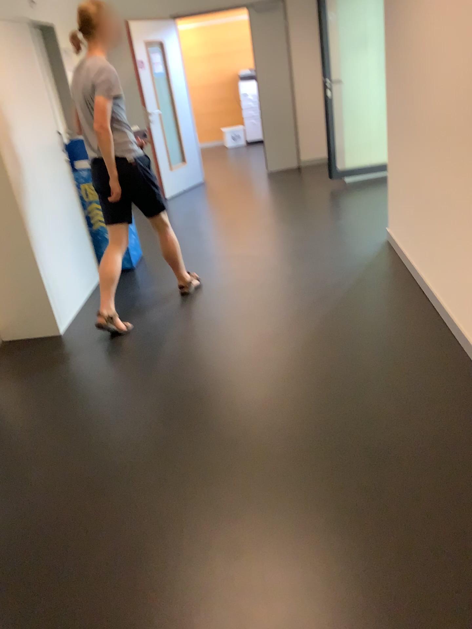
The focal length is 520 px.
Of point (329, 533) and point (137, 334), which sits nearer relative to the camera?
point (329, 533)

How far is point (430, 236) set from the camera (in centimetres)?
285

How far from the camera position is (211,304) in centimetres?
348

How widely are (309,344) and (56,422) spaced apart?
135 centimetres

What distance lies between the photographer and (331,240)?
4195 millimetres

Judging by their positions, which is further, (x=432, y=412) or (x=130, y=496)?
(x=432, y=412)

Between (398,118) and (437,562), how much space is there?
2.69 m

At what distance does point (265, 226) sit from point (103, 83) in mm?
2192

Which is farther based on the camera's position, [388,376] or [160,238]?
[160,238]

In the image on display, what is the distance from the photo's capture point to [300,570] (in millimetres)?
1622

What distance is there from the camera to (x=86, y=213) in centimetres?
409

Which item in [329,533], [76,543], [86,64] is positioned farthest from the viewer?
[86,64]

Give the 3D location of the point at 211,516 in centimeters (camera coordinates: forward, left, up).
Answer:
(187, 9, -73)

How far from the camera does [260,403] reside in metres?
2.43

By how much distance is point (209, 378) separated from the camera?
268 cm

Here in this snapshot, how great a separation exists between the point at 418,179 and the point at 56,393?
233 centimetres

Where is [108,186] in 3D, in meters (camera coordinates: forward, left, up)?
(3.14, 0.77, 0.76)

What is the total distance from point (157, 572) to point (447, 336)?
182 cm

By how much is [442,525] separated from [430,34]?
219 centimetres

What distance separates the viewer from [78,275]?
384 cm

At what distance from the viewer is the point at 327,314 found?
10.2ft

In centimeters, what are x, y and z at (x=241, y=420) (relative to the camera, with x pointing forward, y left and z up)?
(234, -2, -48)

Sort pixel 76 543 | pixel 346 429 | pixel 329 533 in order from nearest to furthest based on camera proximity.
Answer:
pixel 329 533
pixel 76 543
pixel 346 429
